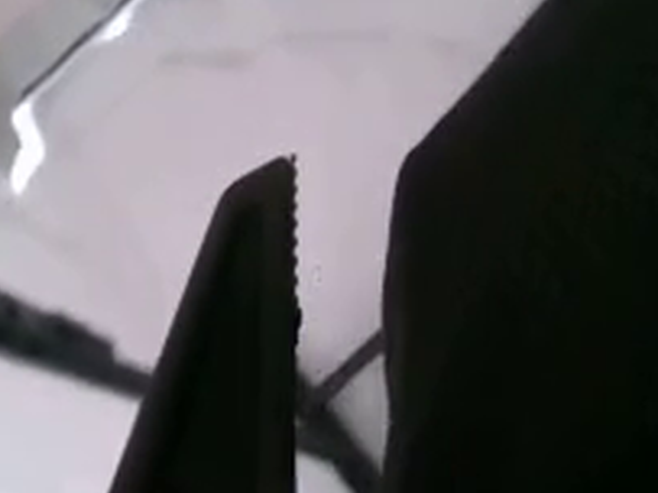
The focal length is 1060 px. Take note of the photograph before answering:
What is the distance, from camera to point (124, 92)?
1.45m

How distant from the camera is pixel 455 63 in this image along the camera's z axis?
1268 millimetres

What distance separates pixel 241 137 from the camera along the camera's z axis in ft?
4.43

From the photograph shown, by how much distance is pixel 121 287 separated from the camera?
135.0 cm

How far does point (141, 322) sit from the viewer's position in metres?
1.32

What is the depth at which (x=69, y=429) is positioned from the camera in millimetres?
1301

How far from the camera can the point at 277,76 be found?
53.62 inches
